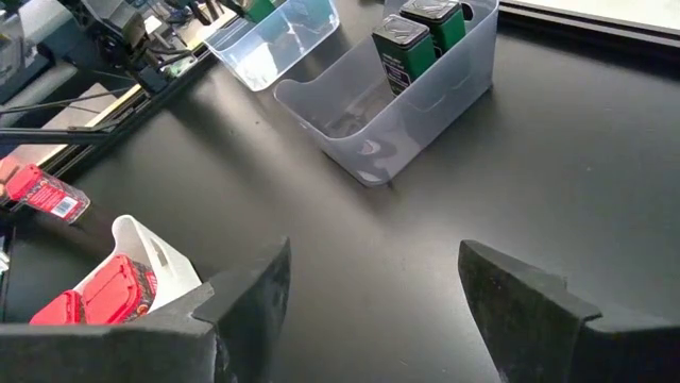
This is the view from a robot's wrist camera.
Looking across the image horizontally, which side of the gripper fingers is the green-lidded jar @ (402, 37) on?
Answer:
right
Hey, can you tell whether the gripper is left or right of the red-packet bin @ (62, 313) in this picture?
Answer:
right
Image-space vertical direction needed to move the red-packet bin @ (62, 313) onto the green-lidded jar: up or down?
Answer:
up
